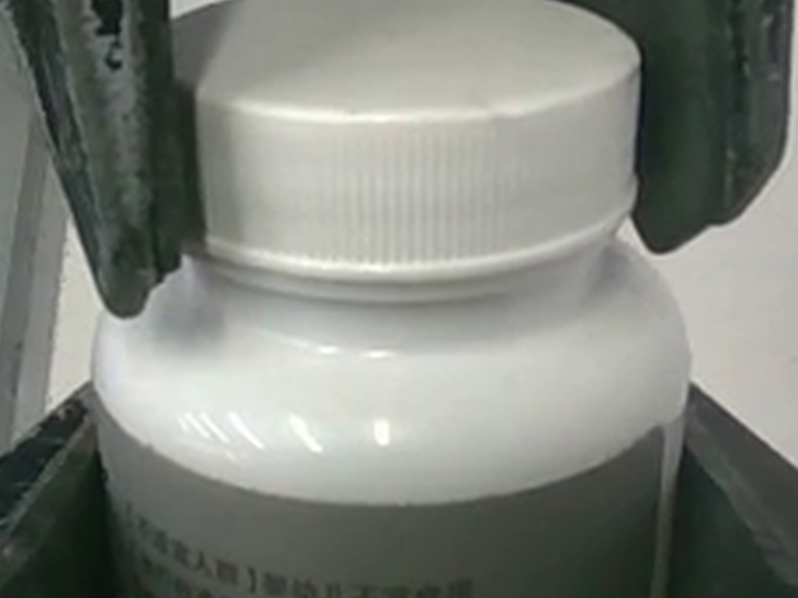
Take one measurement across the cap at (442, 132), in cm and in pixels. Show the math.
Real size: about 3.2 cm
Endpoints: (197, 132), (635, 132)
Apparent size = 635 - 197 = 438 px
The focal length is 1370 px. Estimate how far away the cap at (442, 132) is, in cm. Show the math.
Distance = focal length * real size / apparent size = 1370 * 3.2 / 438 = 10.0 cm
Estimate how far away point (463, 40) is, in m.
0.106
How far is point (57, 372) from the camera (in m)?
0.419
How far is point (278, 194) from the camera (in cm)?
9.4
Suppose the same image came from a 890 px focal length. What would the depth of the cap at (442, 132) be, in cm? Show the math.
Distance = focal length * real size / apparent size = 890 * 3.2 / 438 = 6.5 cm
